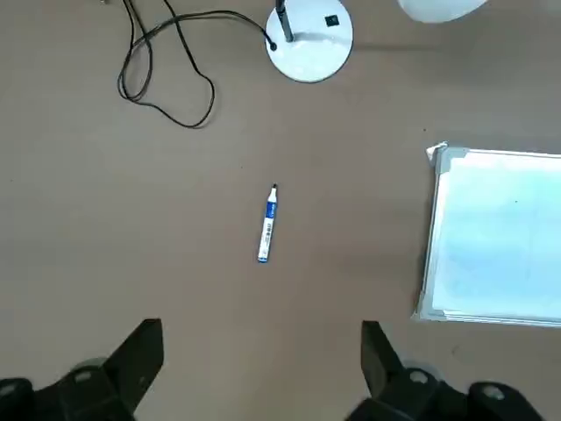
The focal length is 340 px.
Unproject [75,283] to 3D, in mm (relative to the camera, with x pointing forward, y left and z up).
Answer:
(615, 376, -125)

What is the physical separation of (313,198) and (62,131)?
0.45 meters

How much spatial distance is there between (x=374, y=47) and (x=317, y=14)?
106 mm

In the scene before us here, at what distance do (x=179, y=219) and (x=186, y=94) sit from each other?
213 mm

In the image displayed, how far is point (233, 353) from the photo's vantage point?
0.62 meters

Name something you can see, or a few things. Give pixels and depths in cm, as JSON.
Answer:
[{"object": "marker", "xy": [267, 226], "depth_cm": 57.9}]

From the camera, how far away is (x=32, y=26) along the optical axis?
22.25 inches

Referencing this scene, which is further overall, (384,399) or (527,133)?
(527,133)

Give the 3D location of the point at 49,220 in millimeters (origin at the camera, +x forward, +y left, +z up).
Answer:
(604, 416, -9)

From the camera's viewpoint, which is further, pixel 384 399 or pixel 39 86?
pixel 39 86

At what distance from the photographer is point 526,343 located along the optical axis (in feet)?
1.96

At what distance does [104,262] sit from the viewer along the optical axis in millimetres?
609

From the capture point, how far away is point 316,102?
563 mm

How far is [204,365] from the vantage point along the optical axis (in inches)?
24.51

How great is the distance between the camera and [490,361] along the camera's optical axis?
0.60 meters

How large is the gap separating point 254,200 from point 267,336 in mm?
246

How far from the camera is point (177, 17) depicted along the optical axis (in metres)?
0.55

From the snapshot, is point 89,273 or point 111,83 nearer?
point 111,83
